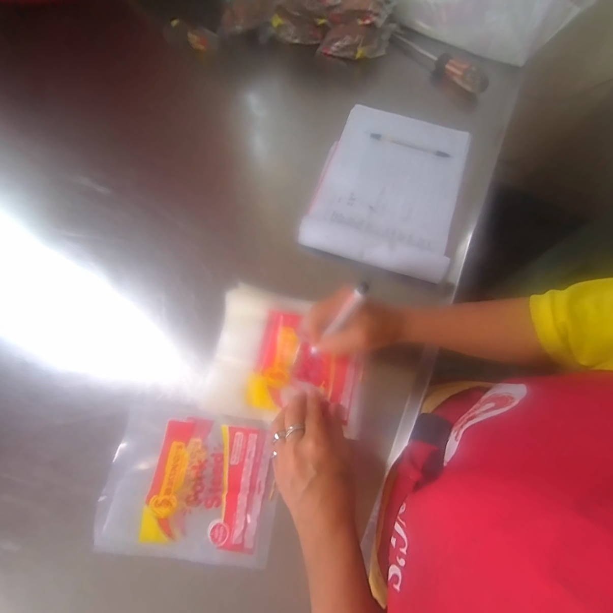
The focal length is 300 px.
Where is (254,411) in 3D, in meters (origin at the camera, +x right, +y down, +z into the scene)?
(-0.060, 0.122, 0.351)

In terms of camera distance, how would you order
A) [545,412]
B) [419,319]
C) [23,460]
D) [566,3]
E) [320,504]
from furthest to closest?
[566,3]
[23,460]
[419,319]
[320,504]
[545,412]

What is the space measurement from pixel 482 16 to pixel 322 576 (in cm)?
92.5

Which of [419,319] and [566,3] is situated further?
[566,3]

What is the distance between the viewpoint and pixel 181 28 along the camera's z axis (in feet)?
2.13

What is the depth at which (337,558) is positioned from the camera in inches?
9.86

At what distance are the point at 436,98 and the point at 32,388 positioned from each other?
86.4 centimetres

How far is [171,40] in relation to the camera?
645 mm

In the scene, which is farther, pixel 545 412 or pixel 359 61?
pixel 359 61

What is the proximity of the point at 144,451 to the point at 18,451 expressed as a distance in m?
0.15

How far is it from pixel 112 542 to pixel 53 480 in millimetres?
101

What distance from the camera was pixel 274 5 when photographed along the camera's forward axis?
2.029ft

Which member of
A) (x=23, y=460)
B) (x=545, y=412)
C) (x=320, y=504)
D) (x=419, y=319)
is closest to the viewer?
(x=545, y=412)

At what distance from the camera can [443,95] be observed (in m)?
0.63

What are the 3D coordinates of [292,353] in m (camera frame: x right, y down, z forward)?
(-0.017, 0.056, 0.367)

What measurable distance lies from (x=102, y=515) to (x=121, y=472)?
42 mm

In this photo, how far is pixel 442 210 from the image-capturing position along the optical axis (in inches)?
18.54

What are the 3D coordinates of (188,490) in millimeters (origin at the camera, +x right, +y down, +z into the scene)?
(-131, 205, 337)

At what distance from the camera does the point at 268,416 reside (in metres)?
0.35

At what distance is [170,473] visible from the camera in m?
0.34

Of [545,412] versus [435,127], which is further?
[435,127]

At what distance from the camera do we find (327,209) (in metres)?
0.47

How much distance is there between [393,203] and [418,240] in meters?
0.08
